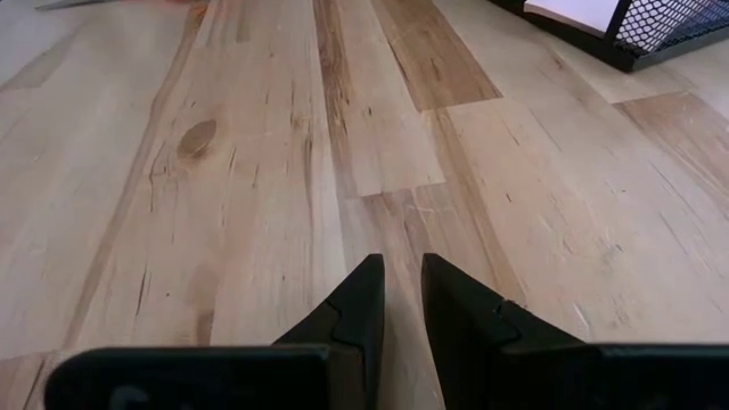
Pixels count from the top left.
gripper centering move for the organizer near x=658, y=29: right by 13.2 centimetres, up by 7.4 centimetres
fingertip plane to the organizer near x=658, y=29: 10.5 centimetres
